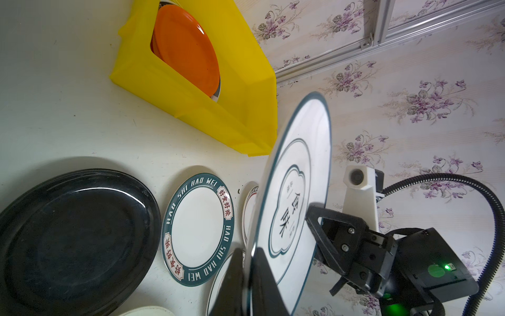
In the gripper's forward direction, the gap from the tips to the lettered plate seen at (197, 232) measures 17.4 cm.
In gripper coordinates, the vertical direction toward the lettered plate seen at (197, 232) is down.
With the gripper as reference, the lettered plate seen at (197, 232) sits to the left.
